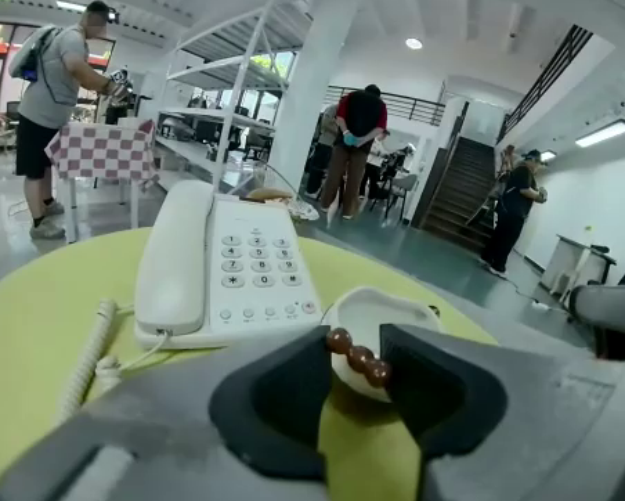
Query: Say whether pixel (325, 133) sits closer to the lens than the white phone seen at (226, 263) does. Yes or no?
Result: No.
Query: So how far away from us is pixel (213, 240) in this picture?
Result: 0.21 m.
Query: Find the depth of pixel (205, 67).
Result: 1.38 m.
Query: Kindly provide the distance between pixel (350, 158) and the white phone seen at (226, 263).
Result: 2.24 m.
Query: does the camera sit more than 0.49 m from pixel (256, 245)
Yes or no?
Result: No.
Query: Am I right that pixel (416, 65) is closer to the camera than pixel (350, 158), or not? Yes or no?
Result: No.
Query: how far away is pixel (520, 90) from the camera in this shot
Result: 2.66 m.
